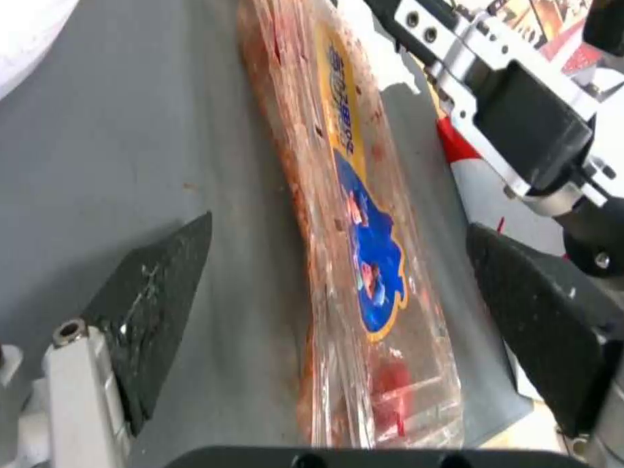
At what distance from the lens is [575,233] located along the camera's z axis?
6.74 inches

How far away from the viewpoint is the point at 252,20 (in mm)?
174

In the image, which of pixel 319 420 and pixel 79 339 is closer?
pixel 79 339

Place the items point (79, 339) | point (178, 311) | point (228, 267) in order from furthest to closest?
point (228, 267)
point (178, 311)
point (79, 339)

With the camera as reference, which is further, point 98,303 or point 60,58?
point 60,58

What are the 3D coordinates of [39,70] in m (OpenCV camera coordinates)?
(-0.096, -0.043, 0.112)

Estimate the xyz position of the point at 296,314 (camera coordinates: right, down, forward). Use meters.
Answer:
(-0.007, 0.028, 0.152)

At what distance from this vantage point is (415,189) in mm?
314

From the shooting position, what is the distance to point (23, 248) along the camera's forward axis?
0.092m

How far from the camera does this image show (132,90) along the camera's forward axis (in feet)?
0.443

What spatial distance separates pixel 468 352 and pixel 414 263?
0.456 feet

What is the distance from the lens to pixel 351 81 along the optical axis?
0.610 feet

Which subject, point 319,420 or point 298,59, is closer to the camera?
point 319,420

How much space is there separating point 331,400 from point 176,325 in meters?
0.054

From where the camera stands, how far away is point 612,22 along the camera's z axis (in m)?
0.146

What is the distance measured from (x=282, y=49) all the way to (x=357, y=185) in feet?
0.194

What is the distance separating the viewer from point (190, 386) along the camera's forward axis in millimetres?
111

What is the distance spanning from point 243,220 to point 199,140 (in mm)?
34

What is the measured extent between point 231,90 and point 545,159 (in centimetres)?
15.2

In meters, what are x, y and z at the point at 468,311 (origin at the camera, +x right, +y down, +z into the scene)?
(0.145, 0.054, 0.300)

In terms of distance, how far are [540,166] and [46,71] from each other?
0.653 ft

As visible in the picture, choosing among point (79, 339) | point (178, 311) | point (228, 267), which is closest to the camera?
point (79, 339)

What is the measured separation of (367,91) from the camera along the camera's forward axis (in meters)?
0.199
